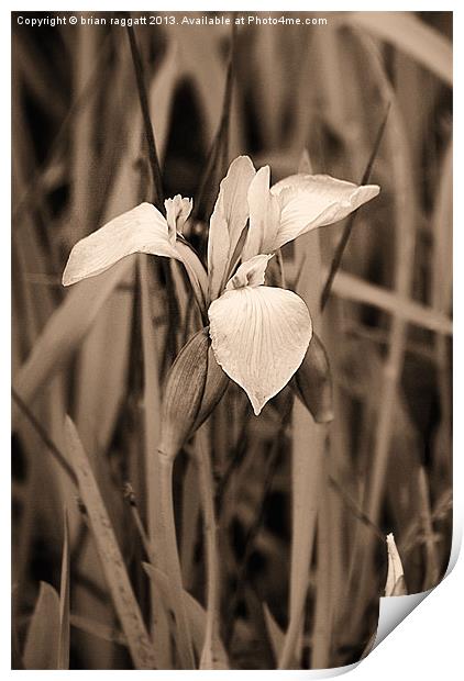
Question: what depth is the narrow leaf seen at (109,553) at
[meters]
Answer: 0.38m

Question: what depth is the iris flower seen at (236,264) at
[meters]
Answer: 0.38m

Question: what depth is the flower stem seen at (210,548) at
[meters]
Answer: 0.38m

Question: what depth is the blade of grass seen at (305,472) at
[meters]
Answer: 0.38m

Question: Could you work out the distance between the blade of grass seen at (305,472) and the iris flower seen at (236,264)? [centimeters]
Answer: 7cm

